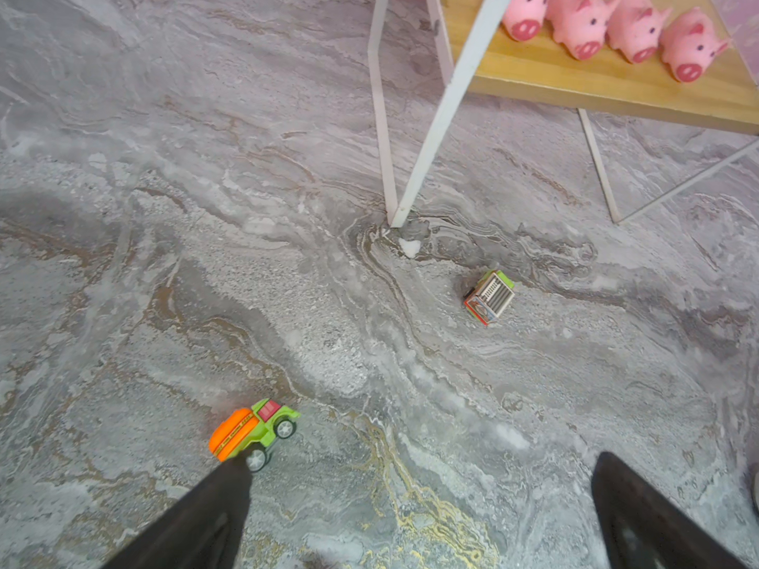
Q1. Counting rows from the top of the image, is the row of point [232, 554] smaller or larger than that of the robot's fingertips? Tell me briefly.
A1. The row number is larger for point [232, 554].

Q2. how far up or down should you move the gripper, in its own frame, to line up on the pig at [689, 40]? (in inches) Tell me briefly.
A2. It's 4.4 in up in the gripper's frame.

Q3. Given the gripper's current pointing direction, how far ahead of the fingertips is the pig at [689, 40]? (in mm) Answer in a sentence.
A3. Only counting the approach direction, the pig at [689, 40] is forward of the fingertip plane by 222 mm.

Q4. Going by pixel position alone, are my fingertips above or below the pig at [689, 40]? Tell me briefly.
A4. The fingertips appear below the pig at [689, 40] in the frame.

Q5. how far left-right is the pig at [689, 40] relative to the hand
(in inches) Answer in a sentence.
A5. Laterally, the pig at [689, 40] lies away from the gripper tips by 7.3 in right.

